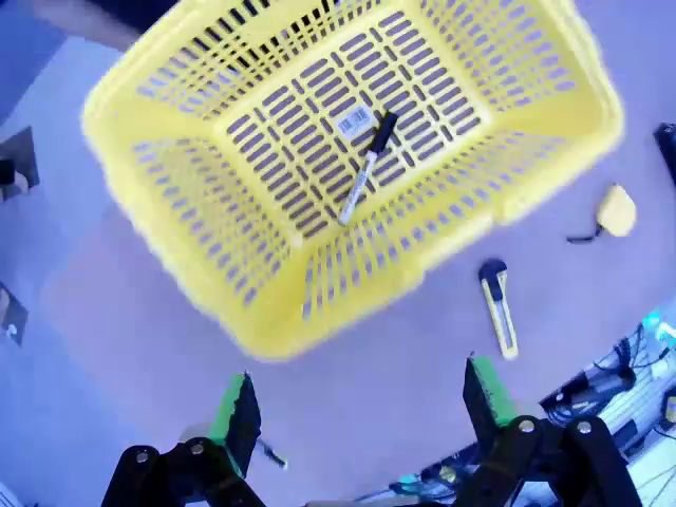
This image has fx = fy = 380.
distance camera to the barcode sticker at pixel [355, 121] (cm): 40.2
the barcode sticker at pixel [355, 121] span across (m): 0.028
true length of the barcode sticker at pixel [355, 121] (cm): 4.0
